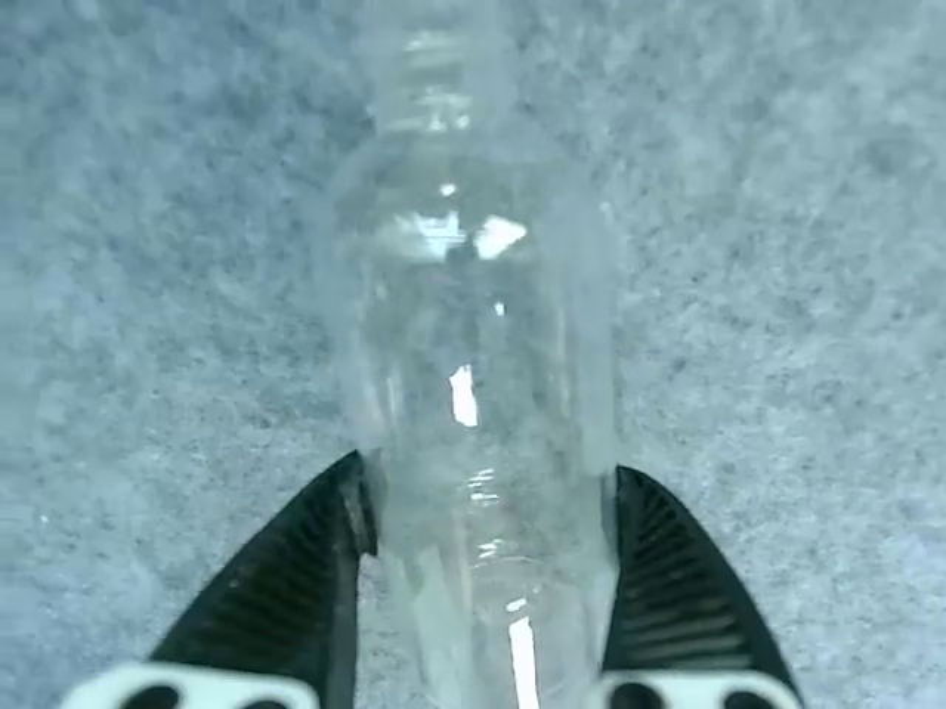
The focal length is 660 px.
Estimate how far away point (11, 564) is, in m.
0.148
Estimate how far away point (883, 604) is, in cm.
14.5
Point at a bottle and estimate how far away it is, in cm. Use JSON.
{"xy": [464, 242], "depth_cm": 10.5}
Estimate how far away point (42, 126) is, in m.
0.106
